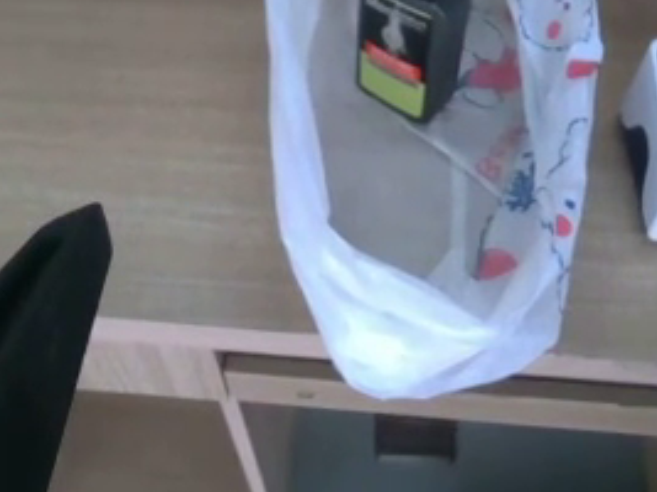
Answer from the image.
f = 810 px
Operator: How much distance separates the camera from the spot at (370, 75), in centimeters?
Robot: 51.4 cm
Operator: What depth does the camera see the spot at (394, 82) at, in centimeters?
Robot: 50.4 cm
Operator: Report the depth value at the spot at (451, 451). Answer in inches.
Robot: 42.5 in
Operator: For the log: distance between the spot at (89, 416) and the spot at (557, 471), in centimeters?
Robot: 60.5 cm
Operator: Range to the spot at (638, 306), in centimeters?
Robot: 45.4 cm
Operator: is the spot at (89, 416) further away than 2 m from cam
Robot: No
